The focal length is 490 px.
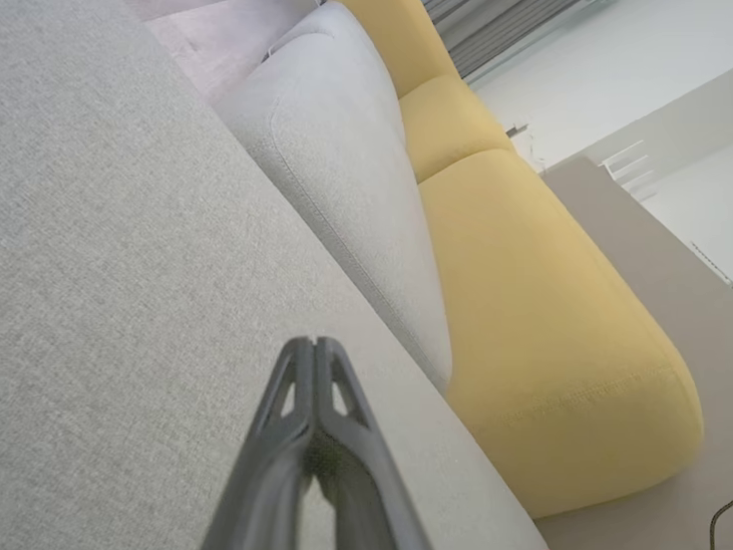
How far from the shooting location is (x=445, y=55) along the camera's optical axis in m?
2.804

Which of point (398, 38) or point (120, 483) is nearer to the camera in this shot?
point (120, 483)

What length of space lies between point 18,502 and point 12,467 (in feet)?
0.036

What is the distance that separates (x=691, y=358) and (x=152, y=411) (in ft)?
3.834

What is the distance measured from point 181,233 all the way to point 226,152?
142 mm

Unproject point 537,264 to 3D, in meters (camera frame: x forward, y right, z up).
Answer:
(1.082, 0.357, 0.020)

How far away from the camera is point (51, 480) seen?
14.4 centimetres

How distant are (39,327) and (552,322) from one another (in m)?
0.890

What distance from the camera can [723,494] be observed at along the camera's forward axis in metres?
0.841

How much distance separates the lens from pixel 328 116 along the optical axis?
32.83 inches

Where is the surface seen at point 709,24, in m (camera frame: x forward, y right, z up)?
(2.205, 1.413, 1.034)

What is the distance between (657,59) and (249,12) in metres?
1.755

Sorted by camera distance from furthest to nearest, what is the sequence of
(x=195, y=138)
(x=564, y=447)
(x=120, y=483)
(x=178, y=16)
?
1. (x=178, y=16)
2. (x=564, y=447)
3. (x=195, y=138)
4. (x=120, y=483)

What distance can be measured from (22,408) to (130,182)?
14.0 cm

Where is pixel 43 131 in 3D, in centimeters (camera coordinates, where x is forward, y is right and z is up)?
(21.3, -14.8, 6.7)

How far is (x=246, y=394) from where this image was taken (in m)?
0.245

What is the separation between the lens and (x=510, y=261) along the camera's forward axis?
1.139 metres

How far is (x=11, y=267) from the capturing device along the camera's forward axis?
16.5 cm

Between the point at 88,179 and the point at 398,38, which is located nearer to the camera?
the point at 88,179

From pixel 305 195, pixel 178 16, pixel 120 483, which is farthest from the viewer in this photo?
pixel 178 16

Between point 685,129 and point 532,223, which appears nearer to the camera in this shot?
point 532,223

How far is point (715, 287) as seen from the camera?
1183mm

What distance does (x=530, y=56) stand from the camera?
3161 mm
